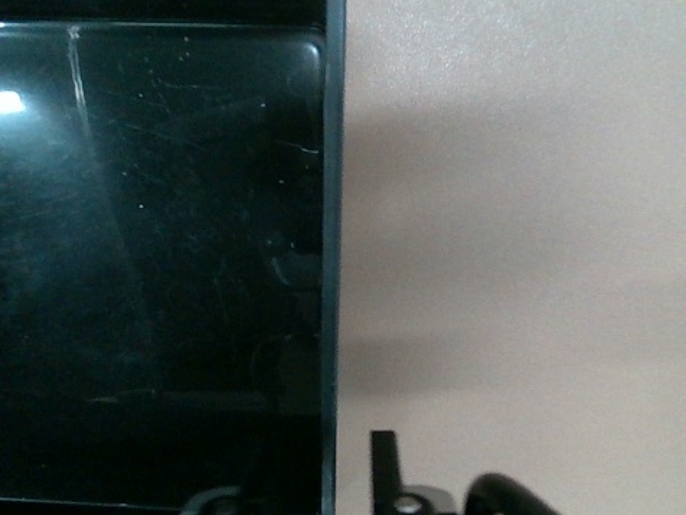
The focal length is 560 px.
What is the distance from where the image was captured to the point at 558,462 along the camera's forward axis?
0.254 meters

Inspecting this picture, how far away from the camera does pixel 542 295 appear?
0.230 meters

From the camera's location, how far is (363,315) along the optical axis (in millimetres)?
240

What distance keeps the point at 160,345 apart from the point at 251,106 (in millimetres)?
114

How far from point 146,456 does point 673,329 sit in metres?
0.247

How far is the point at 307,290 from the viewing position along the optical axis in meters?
0.238

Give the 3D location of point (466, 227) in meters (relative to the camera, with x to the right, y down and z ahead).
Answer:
(0.050, -0.012, 0.224)

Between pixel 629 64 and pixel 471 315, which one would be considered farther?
pixel 471 315

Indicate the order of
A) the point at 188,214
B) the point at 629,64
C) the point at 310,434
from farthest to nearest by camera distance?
the point at 310,434, the point at 188,214, the point at 629,64

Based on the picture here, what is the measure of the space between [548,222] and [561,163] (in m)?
0.024

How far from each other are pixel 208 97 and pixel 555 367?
0.183m

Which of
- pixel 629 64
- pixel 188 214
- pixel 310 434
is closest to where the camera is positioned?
pixel 629 64

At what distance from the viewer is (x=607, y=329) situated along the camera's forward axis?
233 millimetres

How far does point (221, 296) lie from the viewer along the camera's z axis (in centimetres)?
24.3

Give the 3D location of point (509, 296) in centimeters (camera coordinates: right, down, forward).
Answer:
(7.0, 1.6, 23.2)

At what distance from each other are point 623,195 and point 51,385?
0.265 meters

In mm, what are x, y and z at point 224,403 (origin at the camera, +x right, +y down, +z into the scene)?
(-55, 67, 259)

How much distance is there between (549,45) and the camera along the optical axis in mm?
201

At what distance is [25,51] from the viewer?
0.712 ft

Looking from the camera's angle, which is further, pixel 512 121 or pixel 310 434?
pixel 310 434

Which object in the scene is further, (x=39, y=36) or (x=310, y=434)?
(x=310, y=434)

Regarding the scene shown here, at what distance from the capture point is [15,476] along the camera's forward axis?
278 mm
